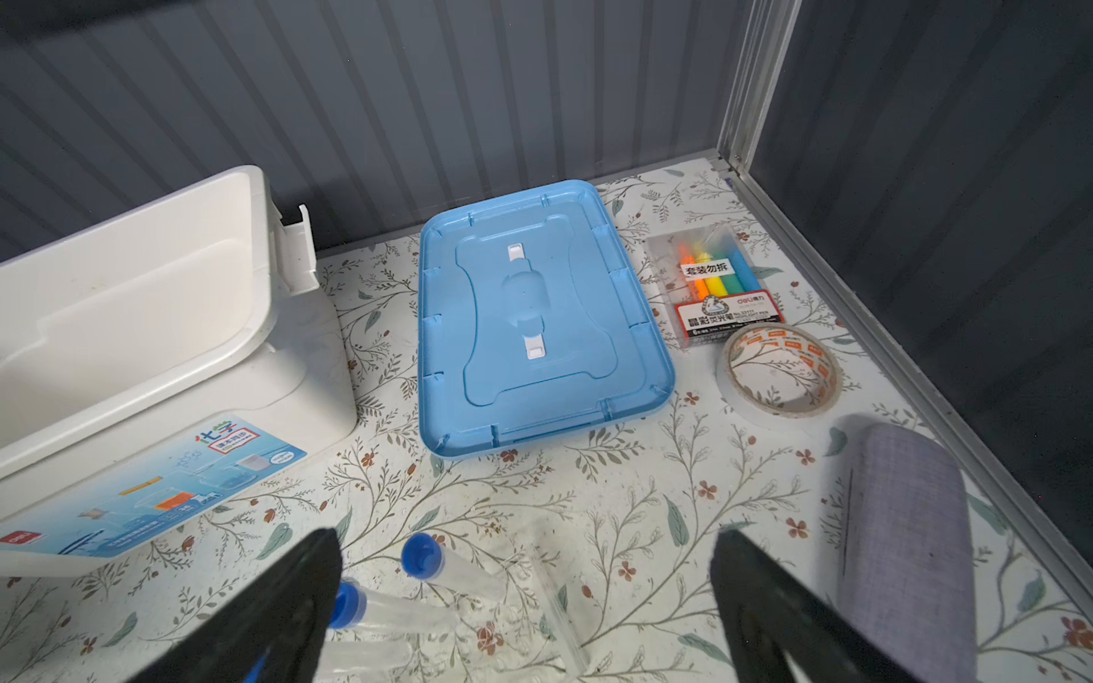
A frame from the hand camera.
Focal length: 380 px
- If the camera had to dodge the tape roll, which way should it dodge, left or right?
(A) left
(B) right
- A
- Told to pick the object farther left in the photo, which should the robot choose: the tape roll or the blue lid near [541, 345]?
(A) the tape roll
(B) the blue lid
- B
